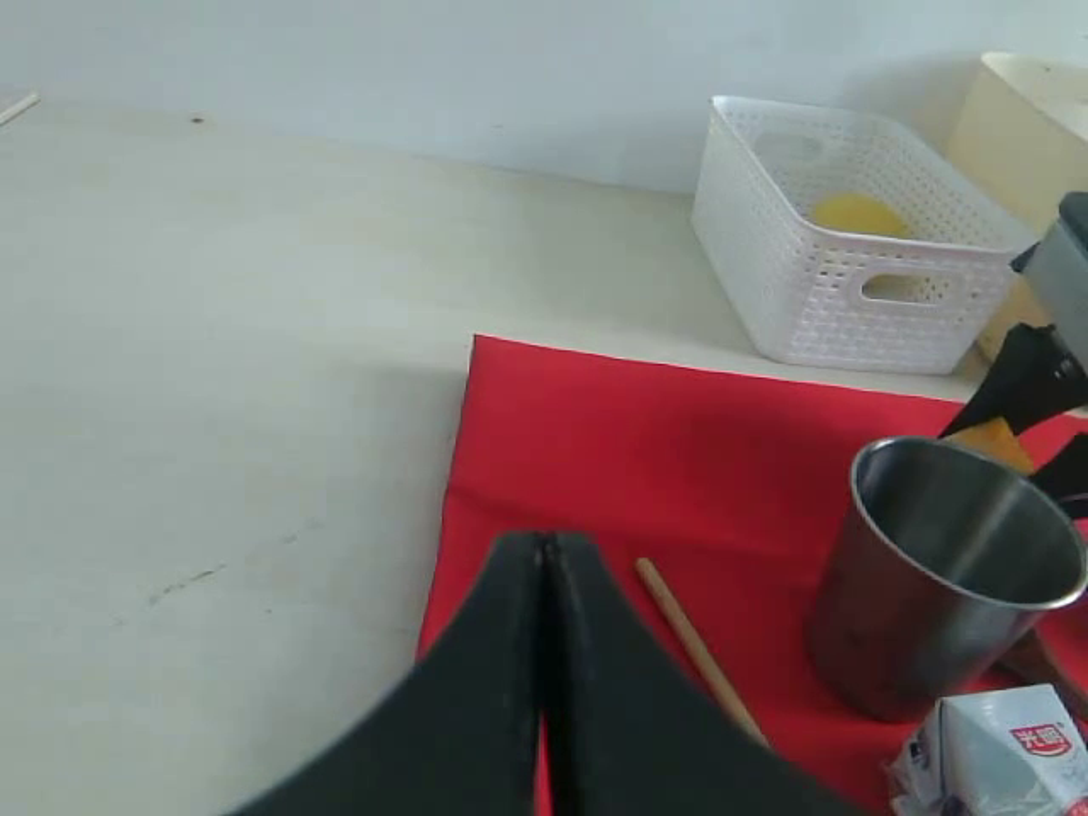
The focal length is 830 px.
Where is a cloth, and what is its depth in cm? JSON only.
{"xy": [701, 471], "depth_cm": 39.0}
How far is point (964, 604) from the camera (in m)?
0.257
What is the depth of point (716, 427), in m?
0.410
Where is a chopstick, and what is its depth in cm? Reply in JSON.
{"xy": [655, 585], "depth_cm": 33.2}
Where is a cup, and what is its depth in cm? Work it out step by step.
Position in the image: (957, 553)
Edges: (808, 649), (1027, 479)
Size in the image = √((1027 - 808)² + (649 - 479)²) = 277 px
Real size ≈ 9.9 cm
Depth = focal length × real size / size in the image = 830 × 9.9 / 277 = 29.7 cm
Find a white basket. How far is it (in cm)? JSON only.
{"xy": [821, 296], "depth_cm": 45.9}
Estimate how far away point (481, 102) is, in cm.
63.6
